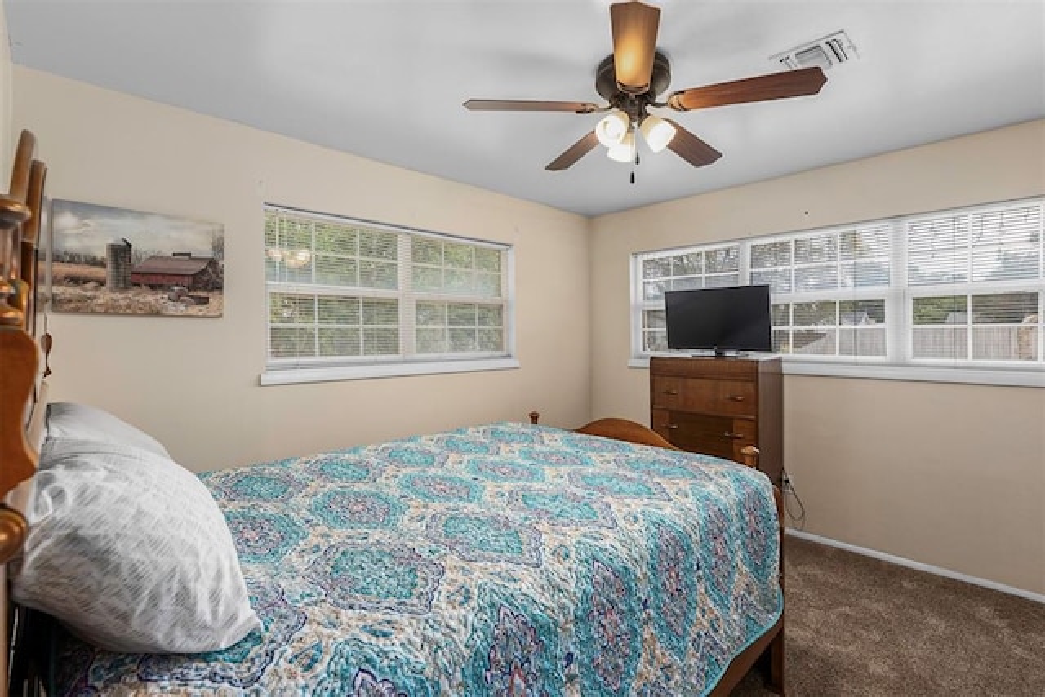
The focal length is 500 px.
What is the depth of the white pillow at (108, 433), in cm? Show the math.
Endpoints: (45, 438), (170, 456)
Actual size ~ 34.9 cm
Size in the image = sqrt((170 - 45)**2 + (456 - 438)**2) = 126 px
Distance = focal length * actual size / size in the image = 500 * 34.9 / 126 = 138.5 cm
